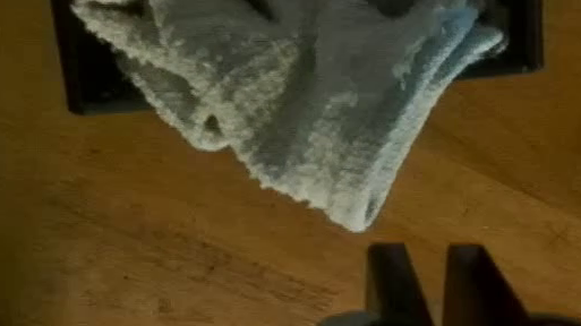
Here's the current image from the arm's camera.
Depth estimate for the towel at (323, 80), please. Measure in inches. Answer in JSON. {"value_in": 8}
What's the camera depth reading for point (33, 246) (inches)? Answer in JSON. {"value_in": 15}
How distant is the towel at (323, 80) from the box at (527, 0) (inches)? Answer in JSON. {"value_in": 3}
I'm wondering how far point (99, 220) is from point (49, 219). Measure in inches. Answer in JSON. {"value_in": 1}
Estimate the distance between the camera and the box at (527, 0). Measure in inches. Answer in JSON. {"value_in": 9}
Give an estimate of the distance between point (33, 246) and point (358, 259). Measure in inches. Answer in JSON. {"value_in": 6}
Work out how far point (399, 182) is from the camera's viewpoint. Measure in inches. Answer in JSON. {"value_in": 15}
